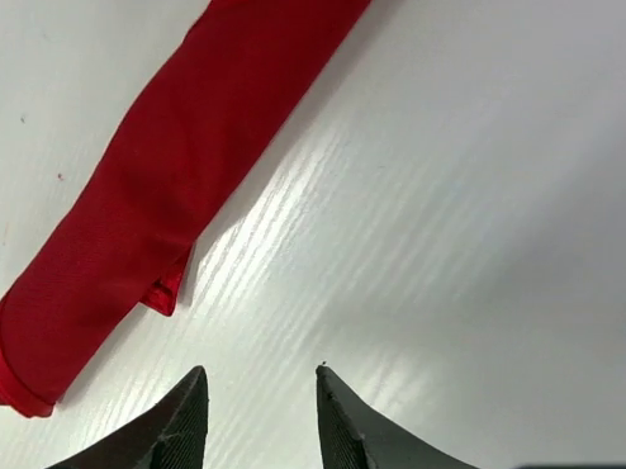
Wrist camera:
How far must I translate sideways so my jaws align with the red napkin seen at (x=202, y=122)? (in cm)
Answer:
left by 1.7 cm
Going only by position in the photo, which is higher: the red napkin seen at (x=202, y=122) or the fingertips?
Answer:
the red napkin seen at (x=202, y=122)
